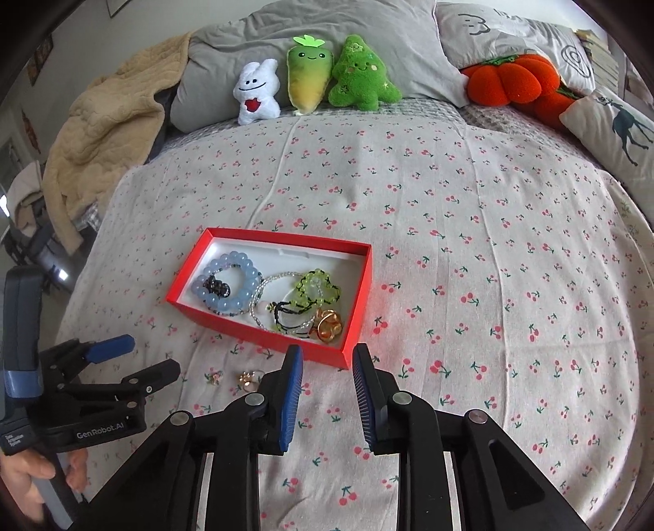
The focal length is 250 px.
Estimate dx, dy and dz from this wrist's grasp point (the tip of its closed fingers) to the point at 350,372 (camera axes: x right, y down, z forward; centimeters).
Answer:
(1.7, 3.5, 7.3)

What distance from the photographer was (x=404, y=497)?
4.3 centimetres

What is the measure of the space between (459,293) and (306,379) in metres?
0.160

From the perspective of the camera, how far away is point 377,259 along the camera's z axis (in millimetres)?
249

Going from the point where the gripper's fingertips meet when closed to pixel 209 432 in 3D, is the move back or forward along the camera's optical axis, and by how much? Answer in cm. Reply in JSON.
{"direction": "back", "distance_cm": 6.5}

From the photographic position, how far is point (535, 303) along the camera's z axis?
0.191m

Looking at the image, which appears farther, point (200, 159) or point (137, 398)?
point (200, 159)

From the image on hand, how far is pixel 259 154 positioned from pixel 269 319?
12.23 inches

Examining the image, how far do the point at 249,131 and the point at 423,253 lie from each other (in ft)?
1.291

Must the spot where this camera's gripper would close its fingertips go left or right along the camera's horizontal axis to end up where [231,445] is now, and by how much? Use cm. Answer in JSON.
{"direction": "left", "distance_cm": 2.8}

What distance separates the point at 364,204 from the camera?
0.294 meters

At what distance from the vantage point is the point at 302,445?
0.559ft

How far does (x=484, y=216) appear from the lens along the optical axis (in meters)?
0.265

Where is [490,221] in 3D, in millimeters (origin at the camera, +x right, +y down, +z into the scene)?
(201, -82, 259)

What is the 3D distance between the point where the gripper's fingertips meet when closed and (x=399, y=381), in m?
0.087

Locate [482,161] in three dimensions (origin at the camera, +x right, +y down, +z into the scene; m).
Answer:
(0.230, -0.188, 0.292)

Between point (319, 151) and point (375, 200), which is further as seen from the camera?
point (319, 151)

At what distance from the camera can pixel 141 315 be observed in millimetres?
257

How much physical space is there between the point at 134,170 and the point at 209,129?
26.1 centimetres

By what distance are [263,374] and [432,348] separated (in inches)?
5.85

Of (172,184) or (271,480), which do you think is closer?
(271,480)

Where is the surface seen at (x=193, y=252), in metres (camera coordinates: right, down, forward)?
(-0.138, -0.036, 0.231)

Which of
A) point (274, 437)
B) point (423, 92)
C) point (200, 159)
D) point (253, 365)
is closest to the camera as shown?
point (274, 437)

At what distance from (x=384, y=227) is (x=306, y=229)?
86 mm

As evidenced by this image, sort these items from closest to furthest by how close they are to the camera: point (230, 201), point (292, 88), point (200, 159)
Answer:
point (230, 201) → point (200, 159) → point (292, 88)

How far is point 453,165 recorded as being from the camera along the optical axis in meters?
0.297

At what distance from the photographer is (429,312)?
21.5 cm
